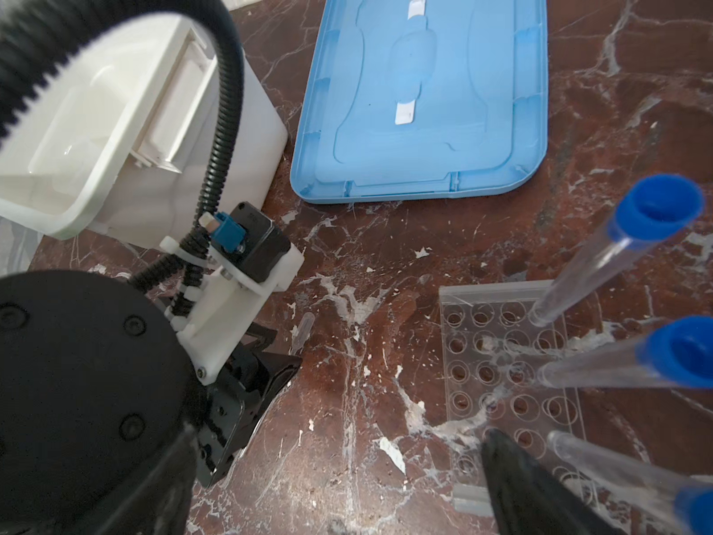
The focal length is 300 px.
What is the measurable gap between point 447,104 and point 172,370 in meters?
0.322

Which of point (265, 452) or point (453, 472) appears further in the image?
point (265, 452)

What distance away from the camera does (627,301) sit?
0.734 ft

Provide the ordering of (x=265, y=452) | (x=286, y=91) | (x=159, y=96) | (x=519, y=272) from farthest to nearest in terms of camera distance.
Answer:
(x=286, y=91) > (x=265, y=452) > (x=519, y=272) > (x=159, y=96)

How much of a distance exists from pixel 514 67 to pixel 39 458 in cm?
38.8

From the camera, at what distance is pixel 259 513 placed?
0.848 ft

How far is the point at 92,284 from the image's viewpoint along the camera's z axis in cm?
8.4

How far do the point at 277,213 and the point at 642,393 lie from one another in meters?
0.341

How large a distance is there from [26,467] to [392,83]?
383 millimetres

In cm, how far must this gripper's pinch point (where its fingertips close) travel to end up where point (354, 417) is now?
17.8

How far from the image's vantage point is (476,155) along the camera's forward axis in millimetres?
285

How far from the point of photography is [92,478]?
0.224 ft

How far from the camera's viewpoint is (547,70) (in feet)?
0.905

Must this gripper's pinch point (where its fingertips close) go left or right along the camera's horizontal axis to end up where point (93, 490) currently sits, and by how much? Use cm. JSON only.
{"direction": "left", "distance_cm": 5.5}

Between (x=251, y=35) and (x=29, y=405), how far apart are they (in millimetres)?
573

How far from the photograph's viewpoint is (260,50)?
0.459 m

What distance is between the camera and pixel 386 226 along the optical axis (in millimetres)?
301

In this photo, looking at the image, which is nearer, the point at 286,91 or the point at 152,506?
the point at 152,506

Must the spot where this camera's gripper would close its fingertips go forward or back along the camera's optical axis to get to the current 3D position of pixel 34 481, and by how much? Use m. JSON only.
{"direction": "back", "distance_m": 0.033}

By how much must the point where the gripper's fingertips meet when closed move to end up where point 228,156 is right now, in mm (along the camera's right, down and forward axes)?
(-45, -94, 27)

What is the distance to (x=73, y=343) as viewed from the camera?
7.5 centimetres

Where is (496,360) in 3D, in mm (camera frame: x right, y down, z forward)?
(104, 66, 235)

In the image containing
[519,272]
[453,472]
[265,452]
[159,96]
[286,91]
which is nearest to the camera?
[159,96]

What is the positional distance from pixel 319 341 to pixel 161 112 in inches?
8.49

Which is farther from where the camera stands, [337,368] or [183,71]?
[337,368]

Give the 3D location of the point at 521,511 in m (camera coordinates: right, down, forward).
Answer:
(0.041, 0.057, 0.078)

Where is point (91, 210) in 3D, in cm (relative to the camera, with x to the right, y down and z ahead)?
(-16.8, -3.4, 17.9)
